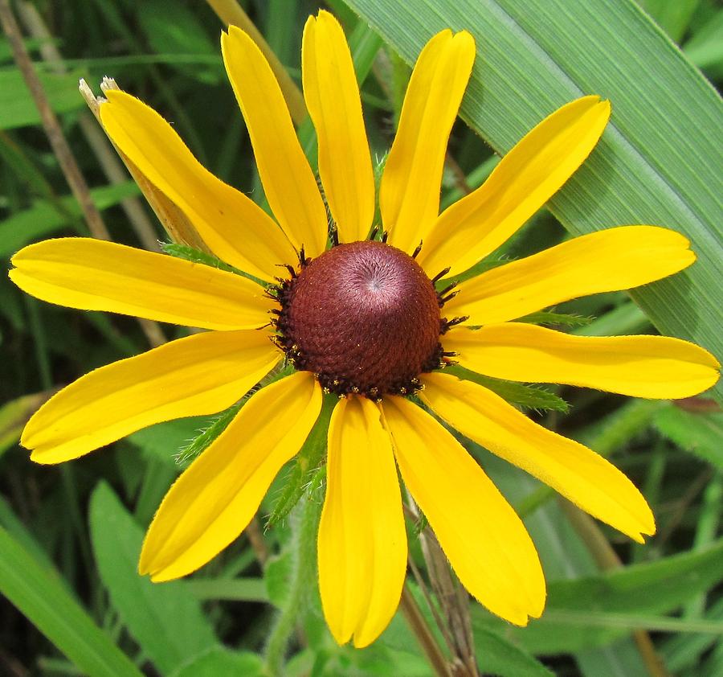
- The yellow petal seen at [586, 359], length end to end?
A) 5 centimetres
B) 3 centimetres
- B) 3 centimetres
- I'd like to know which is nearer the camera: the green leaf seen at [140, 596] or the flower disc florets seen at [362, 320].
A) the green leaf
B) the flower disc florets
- B) the flower disc florets
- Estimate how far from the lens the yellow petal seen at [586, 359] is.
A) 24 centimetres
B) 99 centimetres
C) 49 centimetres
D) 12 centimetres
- D) 12 centimetres
